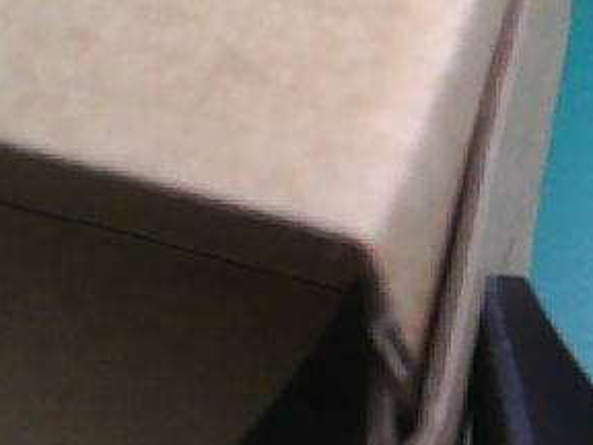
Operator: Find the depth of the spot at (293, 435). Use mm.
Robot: 88 mm.
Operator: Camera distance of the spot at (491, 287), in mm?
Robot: 117 mm.
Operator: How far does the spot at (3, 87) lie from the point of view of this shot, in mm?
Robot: 104 mm.
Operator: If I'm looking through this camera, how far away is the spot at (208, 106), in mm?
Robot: 102 mm.
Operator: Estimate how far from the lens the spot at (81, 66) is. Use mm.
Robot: 105 mm.
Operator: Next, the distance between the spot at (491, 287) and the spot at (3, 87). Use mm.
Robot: 57 mm.
